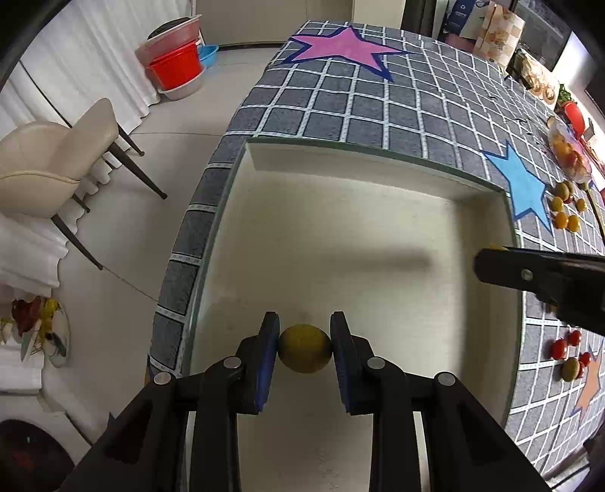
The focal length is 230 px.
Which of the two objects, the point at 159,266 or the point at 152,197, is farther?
the point at 152,197

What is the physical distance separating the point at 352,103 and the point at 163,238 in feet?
2.703

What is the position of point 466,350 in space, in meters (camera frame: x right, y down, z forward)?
(0.116, 0.066, 0.129)

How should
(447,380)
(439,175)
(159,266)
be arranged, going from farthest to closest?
1. (159,266)
2. (439,175)
3. (447,380)

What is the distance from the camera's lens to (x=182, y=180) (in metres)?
0.841

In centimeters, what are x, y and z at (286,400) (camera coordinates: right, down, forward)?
(-1.2, 8.9, 12.6)

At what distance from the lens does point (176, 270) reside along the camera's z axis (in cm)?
15.7

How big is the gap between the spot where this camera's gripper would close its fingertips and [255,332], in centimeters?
3.4

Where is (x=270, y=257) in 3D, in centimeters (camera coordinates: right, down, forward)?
(-2.3, 0.0, 15.4)

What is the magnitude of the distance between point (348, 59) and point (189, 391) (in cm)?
38.2

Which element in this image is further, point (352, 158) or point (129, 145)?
point (129, 145)

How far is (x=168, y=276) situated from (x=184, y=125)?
1.181 meters

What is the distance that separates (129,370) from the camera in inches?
24.88

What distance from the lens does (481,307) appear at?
0.137 metres

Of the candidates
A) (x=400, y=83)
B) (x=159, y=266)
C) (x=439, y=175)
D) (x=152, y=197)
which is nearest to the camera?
(x=439, y=175)

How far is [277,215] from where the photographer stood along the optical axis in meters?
0.164

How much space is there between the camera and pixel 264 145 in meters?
0.150

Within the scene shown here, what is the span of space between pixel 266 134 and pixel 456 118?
0.225m

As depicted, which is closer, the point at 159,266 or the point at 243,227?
the point at 243,227

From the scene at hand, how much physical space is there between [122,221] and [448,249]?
1.151m

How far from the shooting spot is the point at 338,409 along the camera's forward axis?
0.403 feet

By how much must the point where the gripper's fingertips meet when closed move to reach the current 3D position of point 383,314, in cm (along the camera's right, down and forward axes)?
(5.1, 0.1, 1.0)

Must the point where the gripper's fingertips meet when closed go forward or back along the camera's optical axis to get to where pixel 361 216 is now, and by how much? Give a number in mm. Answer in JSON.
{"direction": "forward", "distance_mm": 31}

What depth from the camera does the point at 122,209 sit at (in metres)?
0.826

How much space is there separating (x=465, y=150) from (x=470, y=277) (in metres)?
0.140

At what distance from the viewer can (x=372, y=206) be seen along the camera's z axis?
164 mm

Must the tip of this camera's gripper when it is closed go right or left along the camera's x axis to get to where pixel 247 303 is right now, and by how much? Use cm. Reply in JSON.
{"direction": "left", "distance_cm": 3.7}
